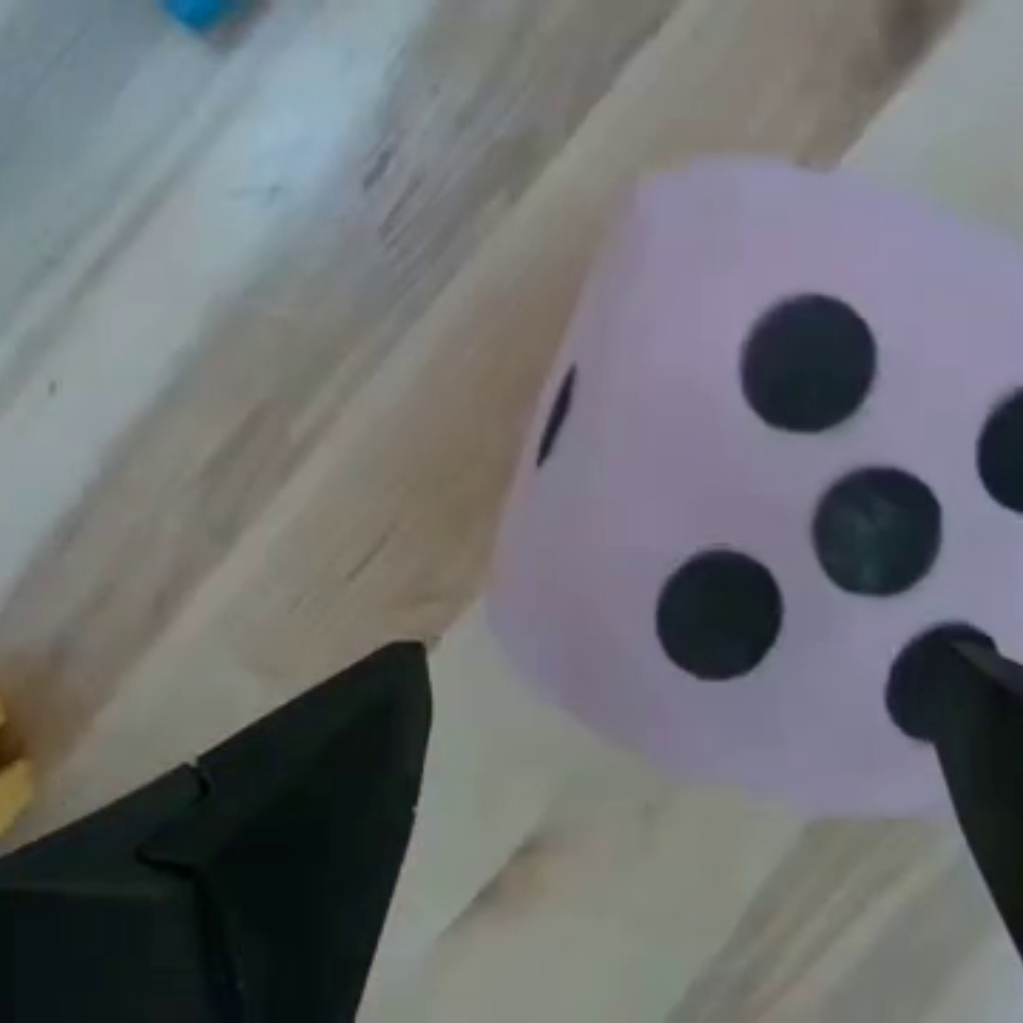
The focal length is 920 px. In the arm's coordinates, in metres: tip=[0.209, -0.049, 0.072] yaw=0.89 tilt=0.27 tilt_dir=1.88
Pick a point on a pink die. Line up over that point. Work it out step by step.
Pink die: at (836, 470)
Spot straight below the gripper: (679, 657)
Error right in the picture ≈ 0.019 m
Error up in the picture ≈ 0.024 m
Picture right, in the arm's axes = (cos(yaw), sin(yaw)) = (cos(0.89), sin(0.89)) = (0.629, 0.777)
Picture up, in the arm's axes = (-sin(yaw), cos(yaw)) = (-0.777, 0.629)
Move = error right × picture right + error up × picture up = 0.019 × (0.629, 0.777) + 0.024 × (-0.777, 0.629) = (-0.007, 0.030) m
Goal = tip + move = (0.209, -0.049) + (-0.007, 0.030) = (0.202, -0.019) m
Distance to move = √((-0.007)² + 0.030²) = 0.031 m
Lined up already (within 0.02 m)? 0.031 ≥ 0.02, so no
